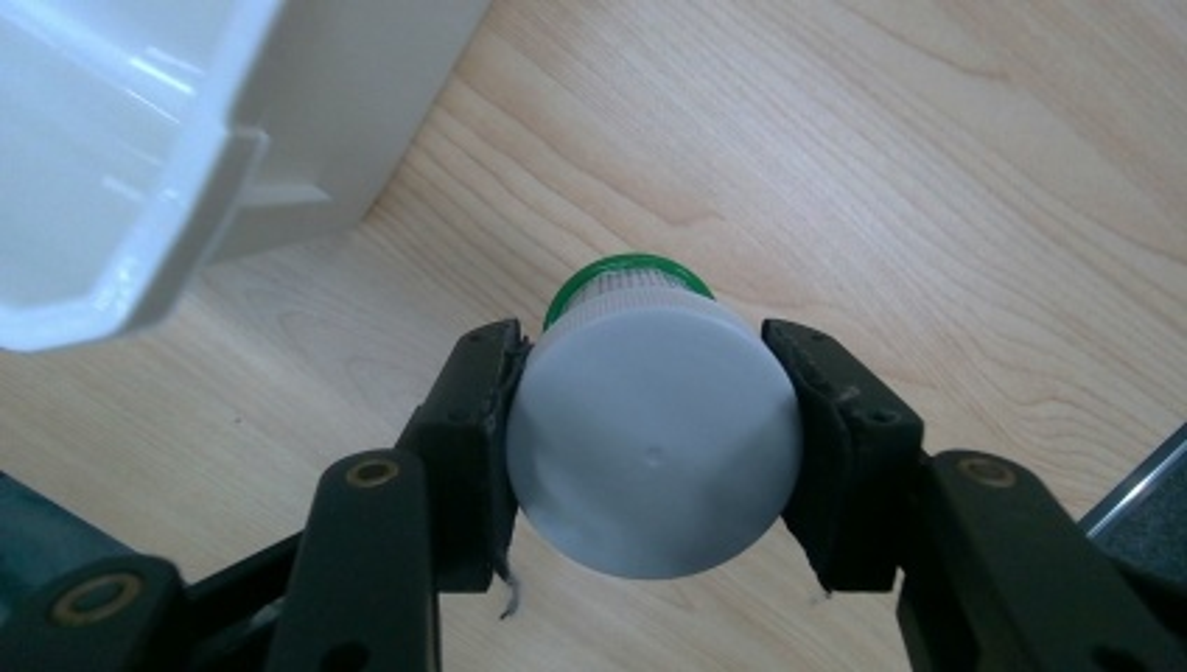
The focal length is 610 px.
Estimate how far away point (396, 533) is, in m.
0.06
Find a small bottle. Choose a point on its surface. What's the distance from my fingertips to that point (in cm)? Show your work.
Where the fingertips would meet: at (640, 371), depth ≈ 11.2 cm
Small bottle: at (653, 427), depth ≈ 8.1 cm
Forward = object depth − fingertip depth = 8.1 − 11.2 = -3.1 cm
Right of the fingertips ≈ -0.1 cm
Down from the fingertips ≈ 0.6 cm
Straight-line distance = √(forward² + right² + down²) = √((-3.1)² + (-0.1)² + 0.6²) = 3.2 cm
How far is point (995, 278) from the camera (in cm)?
22.3
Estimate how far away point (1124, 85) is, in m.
0.21
